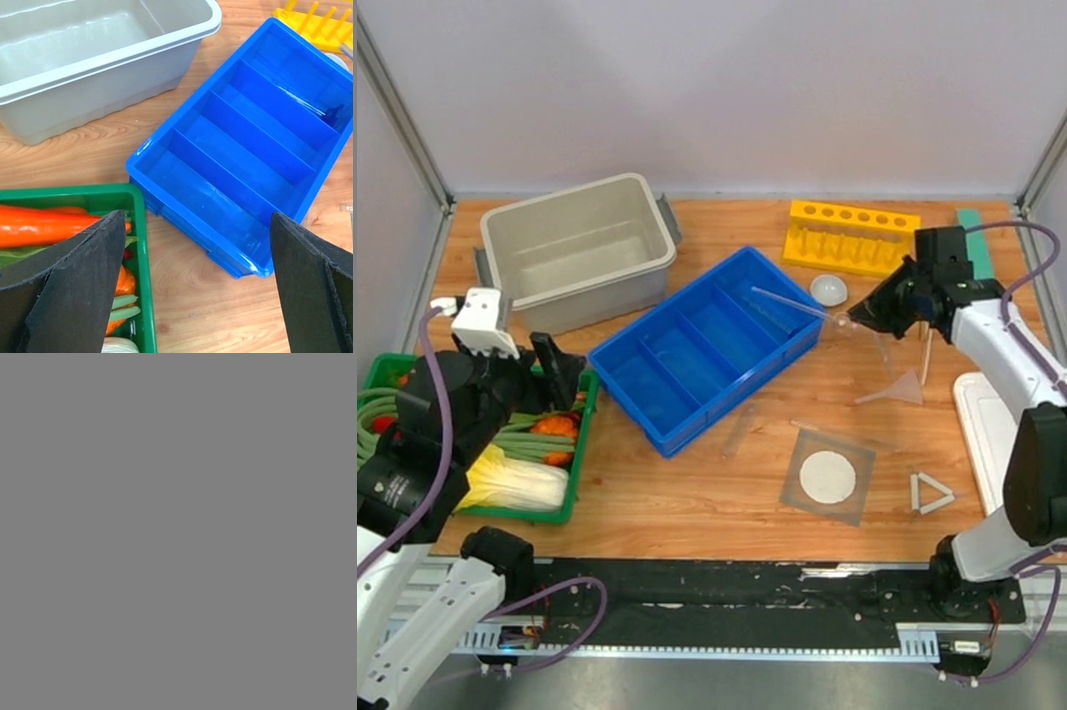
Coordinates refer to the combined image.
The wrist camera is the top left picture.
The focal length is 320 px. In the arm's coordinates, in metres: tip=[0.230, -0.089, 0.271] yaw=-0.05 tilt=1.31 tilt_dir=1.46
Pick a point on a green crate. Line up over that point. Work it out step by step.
Green crate: at (29, 194)
Spot straight below the gripper: (154, 272)
Error right in the image ≈ -0.135 m
Error up in the image ≈ 0.072 m
Image right, in the arm's axes = (cos(yaw), sin(yaw)) = (cos(-0.05), sin(-0.05)) = (0.999, -0.050)
Image up, in the arm's axes = (-sin(yaw), cos(yaw)) = (0.050, 0.999)
Move = error right · image right + error up · image up = -0.135 · (0.999, -0.050) + 0.072 · (0.050, 0.999) = (-0.131, 0.079) m
Goal = tip + move = (0.230, -0.089) + (-0.131, 0.079) = (0.099, -0.010) m
Distance to move = √((-0.131)² + 0.079²) = 0.153 m
Lined up already (within 0.02 m)? 0.153 ≥ 0.02, so no
